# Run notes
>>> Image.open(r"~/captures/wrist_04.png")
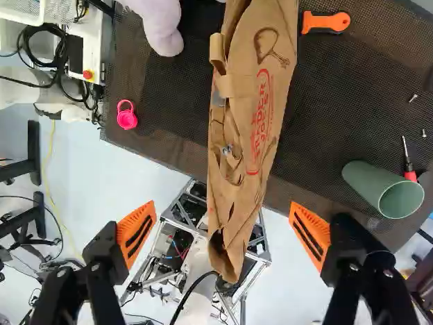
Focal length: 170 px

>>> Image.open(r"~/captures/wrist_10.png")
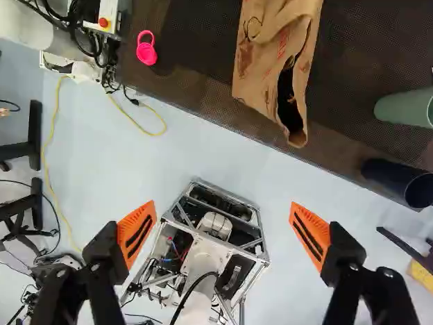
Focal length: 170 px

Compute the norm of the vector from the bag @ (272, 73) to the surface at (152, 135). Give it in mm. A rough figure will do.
approx 1185 mm
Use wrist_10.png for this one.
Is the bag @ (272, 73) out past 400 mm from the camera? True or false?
false
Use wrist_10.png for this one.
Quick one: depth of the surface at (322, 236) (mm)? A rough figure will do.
It's 120 mm away.
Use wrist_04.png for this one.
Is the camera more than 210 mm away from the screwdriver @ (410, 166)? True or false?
true
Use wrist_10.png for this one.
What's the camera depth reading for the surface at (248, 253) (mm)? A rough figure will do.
Around 755 mm.
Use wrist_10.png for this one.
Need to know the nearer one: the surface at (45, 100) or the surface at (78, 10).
The surface at (78, 10) is closer.
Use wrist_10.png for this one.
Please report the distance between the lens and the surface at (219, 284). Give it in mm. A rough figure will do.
Roughly 829 mm.
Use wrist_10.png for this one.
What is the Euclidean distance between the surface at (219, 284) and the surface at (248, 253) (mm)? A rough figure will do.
Just about 254 mm.
